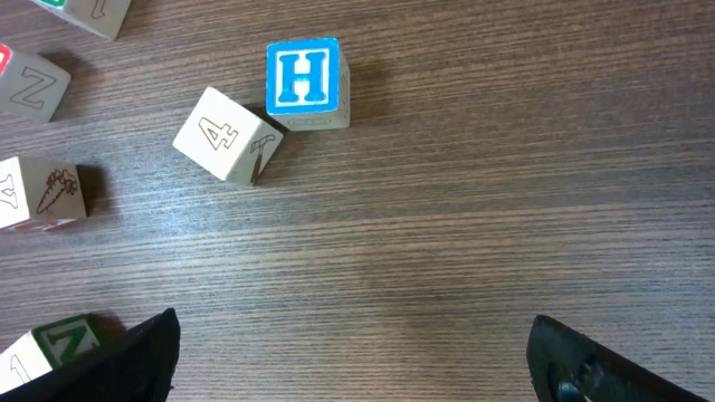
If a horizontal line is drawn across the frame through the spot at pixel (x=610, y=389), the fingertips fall above it.
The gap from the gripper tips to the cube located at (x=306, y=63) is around 11 cm.
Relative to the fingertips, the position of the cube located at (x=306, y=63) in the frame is higher.
